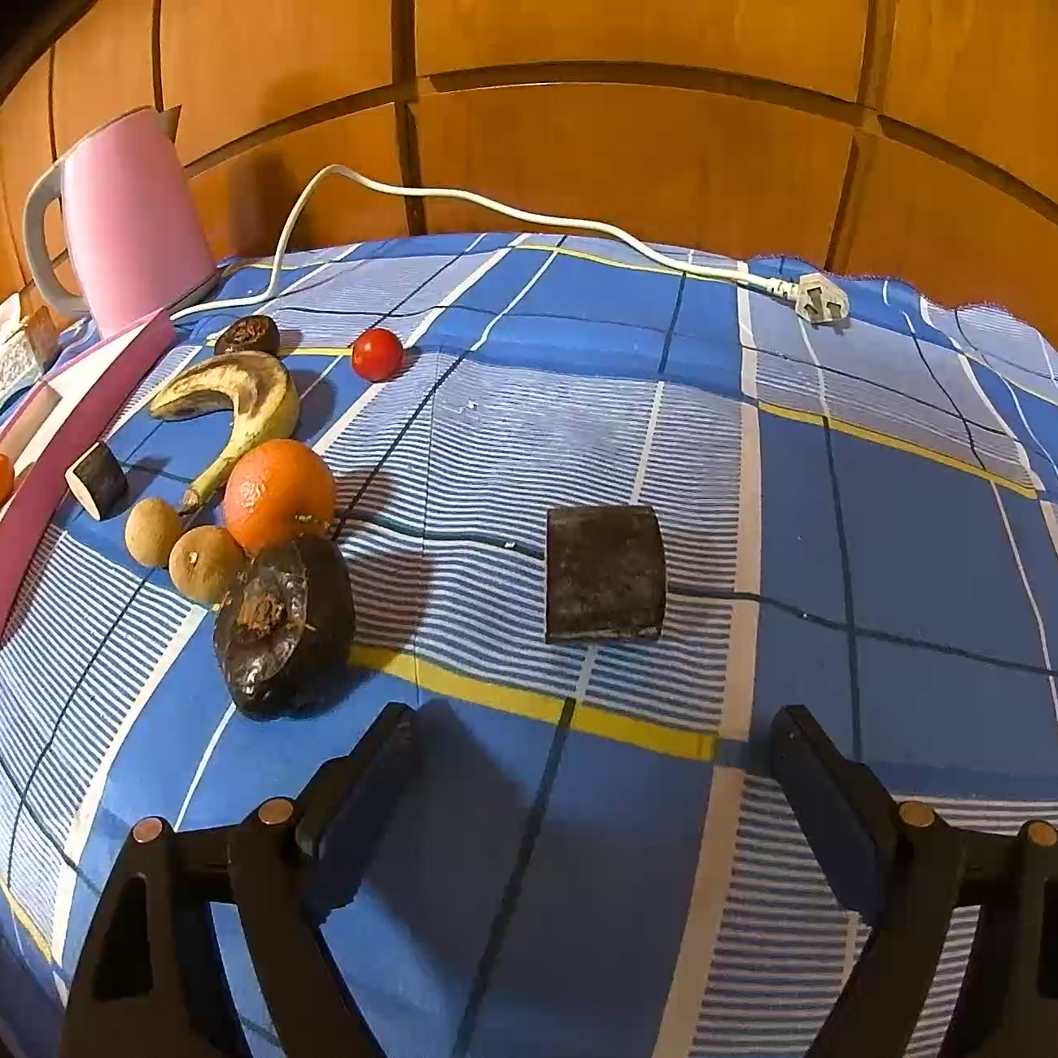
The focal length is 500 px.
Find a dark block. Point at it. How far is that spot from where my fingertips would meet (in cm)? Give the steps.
Where the fingertips would meet: pixel (600, 706), depth ≈ 12.9 cm
Dark block: pixel (603, 553), depth ≈ 11.2 cm
Forward = object depth − fingertip depth = 11.2 − 12.9 = -1.7 cm
Right of the fingertips ≈ 0.1 cm
Down from the fingertips ≈ -4.0 cm
Total distance = √(forward² + right² + down²) = √((-1.7)² + 0.1² + (-4.0)²) = 4.3 cm
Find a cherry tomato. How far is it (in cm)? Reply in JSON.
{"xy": [377, 354], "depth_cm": 20.0}
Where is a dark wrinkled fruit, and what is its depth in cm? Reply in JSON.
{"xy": [281, 637], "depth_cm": 10.1}
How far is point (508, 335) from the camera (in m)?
0.233
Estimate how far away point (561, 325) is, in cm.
24.1
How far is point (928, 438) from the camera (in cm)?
20.2
